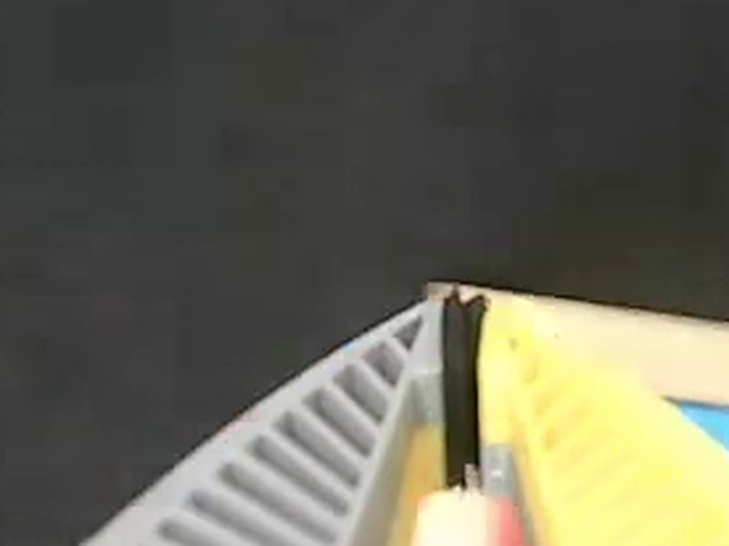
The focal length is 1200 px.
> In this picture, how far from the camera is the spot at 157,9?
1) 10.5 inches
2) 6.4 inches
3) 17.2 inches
2
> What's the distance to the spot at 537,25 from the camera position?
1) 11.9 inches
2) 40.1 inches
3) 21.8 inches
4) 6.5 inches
4
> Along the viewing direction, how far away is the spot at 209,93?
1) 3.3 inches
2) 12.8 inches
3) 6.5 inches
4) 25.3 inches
3
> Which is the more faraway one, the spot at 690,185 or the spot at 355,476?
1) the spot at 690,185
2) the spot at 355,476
1
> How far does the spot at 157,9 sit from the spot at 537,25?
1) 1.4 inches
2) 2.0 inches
2
